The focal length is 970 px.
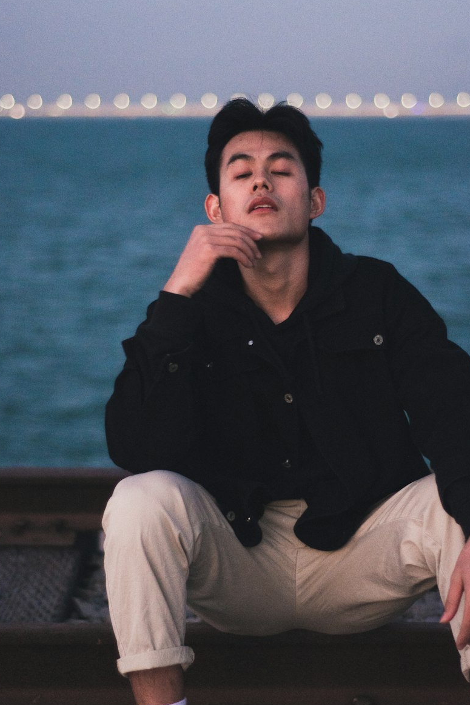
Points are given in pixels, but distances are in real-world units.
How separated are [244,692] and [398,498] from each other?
81 cm

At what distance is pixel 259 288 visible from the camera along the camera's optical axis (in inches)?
114

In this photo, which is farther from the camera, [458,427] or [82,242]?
[82,242]

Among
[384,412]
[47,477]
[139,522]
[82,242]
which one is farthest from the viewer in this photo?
[82,242]

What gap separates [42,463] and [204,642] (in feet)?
22.6

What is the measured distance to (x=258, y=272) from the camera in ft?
9.50

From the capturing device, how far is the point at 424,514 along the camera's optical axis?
2.46 metres

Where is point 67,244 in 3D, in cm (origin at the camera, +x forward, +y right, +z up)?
(3018, -518, 335)

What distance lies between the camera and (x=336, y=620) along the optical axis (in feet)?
9.00

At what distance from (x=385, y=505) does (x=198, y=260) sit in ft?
2.74

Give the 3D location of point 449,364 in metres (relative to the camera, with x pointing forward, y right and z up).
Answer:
(2.66, 0.59, -0.03)

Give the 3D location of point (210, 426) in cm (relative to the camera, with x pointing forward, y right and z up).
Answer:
(279, -7, -21)

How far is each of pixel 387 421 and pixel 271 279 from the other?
545 millimetres

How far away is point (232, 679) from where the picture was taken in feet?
9.51

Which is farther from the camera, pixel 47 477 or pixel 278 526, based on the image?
pixel 47 477

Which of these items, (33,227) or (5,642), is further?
(33,227)

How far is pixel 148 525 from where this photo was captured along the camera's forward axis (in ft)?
7.60

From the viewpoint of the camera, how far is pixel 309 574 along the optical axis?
264cm

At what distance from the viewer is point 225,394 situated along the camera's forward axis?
9.11ft

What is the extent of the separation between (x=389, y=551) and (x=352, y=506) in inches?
7.1

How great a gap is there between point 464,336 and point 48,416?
680 centimetres

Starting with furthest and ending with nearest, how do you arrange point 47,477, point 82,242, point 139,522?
point 82,242 > point 47,477 > point 139,522

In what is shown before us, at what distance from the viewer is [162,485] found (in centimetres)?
239
